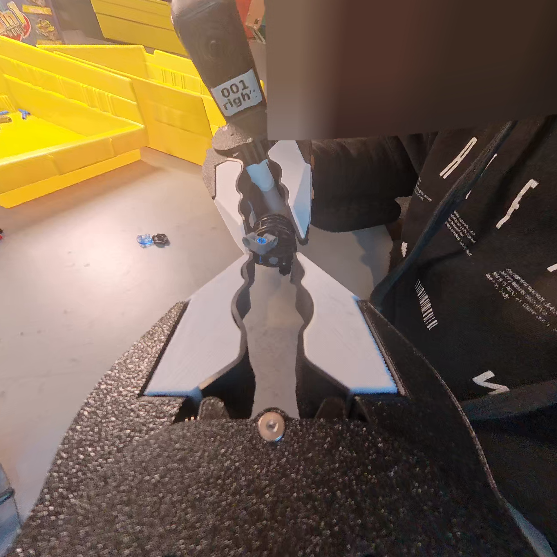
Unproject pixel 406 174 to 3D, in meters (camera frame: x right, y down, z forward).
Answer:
(0.177, -0.144, 0.324)

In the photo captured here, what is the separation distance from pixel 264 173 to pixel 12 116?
1.664 feet

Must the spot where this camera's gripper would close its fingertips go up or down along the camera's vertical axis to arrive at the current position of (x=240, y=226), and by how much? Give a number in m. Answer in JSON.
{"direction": "up", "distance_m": 0.021}

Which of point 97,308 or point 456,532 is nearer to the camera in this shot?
point 456,532

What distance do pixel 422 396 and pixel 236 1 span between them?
3.687 meters

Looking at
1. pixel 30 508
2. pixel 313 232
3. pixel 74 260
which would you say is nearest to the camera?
pixel 30 508

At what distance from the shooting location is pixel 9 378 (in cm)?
15.7

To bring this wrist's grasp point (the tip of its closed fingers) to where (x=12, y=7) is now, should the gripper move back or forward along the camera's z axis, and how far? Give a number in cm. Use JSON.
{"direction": "forward", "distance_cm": 22.9}

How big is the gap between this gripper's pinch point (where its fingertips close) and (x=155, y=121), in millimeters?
371

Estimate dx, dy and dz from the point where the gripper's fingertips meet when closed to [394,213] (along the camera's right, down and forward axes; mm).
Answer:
(182, -88, 214)

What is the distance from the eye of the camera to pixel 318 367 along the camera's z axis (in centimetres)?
6.9

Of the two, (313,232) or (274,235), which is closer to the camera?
(274,235)

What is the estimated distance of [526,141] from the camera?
0.490 feet

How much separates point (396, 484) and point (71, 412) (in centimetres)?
19.5

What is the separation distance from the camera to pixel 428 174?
0.774ft

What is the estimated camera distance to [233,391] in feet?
0.240

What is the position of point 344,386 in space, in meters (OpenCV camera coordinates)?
(0.018, 0.030, 0.064)

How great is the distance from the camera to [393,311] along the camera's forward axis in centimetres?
25.4

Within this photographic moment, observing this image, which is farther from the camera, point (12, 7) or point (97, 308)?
point (12, 7)

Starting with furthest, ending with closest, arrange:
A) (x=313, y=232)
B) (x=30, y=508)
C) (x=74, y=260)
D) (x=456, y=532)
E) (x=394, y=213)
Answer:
(x=394, y=213) > (x=313, y=232) > (x=74, y=260) > (x=30, y=508) > (x=456, y=532)

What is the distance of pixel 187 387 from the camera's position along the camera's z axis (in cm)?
6.4

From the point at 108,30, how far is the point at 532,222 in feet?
3.612

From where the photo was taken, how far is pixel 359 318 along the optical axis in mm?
87

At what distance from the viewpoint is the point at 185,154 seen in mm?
395

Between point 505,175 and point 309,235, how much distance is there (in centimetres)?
19.8

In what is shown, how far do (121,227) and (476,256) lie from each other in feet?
1.133

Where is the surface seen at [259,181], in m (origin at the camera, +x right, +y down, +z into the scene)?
(-0.018, -0.092, 0.223)
